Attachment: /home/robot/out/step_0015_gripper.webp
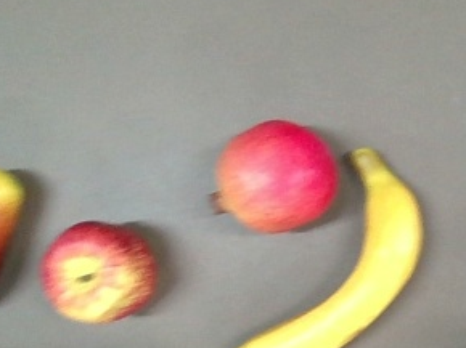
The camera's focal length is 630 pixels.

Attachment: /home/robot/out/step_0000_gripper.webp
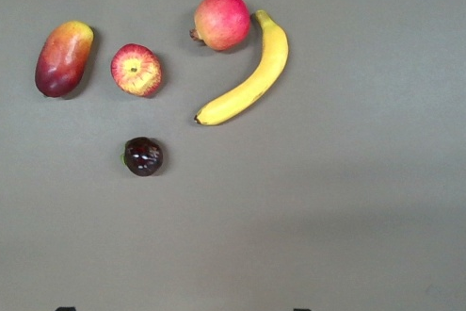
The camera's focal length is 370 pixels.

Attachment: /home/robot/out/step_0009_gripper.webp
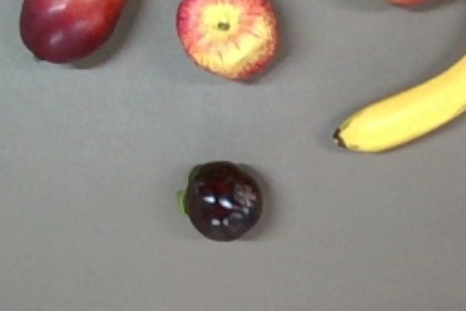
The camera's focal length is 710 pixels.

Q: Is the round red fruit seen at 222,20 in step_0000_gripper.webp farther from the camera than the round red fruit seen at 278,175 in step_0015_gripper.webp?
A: Yes.
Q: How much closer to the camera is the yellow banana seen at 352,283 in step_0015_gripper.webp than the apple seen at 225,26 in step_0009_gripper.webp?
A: 6.5 centimetres.
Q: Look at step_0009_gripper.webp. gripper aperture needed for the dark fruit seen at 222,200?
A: Roughly 5.9 centimetres.
